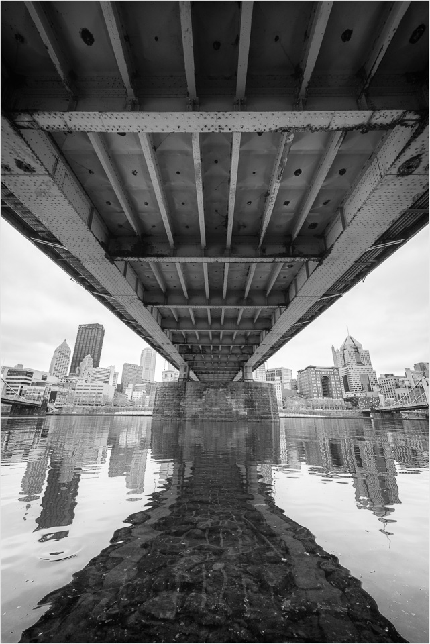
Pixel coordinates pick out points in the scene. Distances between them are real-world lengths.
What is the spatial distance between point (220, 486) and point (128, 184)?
745 centimetres

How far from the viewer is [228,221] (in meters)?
8.24

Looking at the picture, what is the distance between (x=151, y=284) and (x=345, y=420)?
5135 cm

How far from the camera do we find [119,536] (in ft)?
8.84

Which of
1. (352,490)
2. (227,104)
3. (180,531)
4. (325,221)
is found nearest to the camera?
(180,531)

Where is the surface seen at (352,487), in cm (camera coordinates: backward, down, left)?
(-449, 262, -218)

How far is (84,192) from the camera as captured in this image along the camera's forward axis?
774cm

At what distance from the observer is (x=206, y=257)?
944 centimetres

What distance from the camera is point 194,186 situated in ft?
25.3

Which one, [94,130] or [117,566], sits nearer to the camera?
[117,566]

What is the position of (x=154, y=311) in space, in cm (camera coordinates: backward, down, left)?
(-1532, -56, 327)

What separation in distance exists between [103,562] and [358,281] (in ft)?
38.3

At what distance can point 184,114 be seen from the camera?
499cm

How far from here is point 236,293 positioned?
1420 centimetres

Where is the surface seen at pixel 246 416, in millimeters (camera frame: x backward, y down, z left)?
(-27578, 9251, -3073)

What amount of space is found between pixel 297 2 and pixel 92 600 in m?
7.46

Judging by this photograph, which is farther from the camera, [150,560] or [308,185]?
[308,185]

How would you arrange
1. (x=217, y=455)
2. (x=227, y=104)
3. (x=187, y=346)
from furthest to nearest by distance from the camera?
1. (x=187, y=346)
2. (x=217, y=455)
3. (x=227, y=104)

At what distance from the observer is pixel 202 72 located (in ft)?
17.1

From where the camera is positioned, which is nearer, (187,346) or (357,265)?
(357,265)

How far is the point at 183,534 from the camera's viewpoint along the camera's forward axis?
2721 millimetres

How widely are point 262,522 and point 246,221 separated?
26.3ft

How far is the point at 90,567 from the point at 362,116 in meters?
7.28
